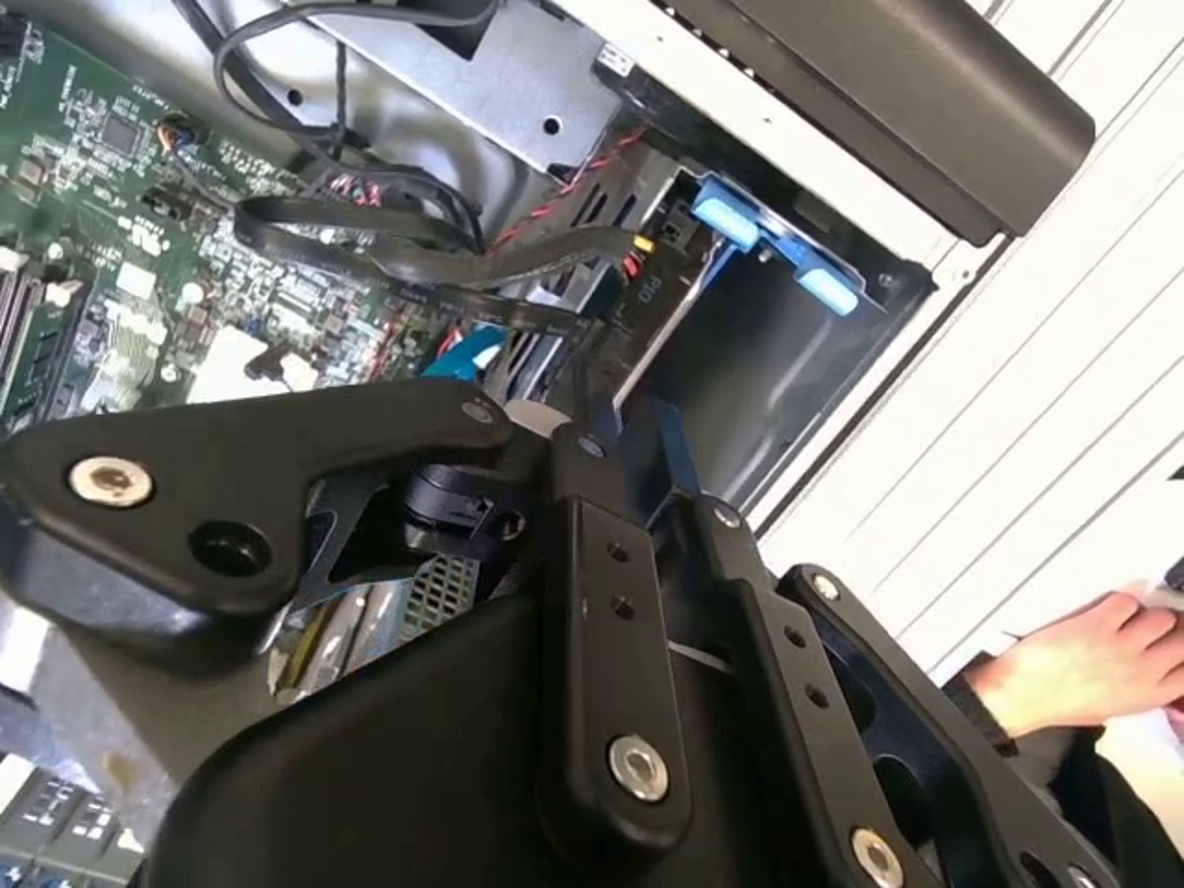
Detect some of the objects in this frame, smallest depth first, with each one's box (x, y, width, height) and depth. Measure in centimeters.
- black flat cable: [172, 0, 311, 248]; 29.0 cm
- green circuit board: [0, 13, 448, 420]; 31.0 cm

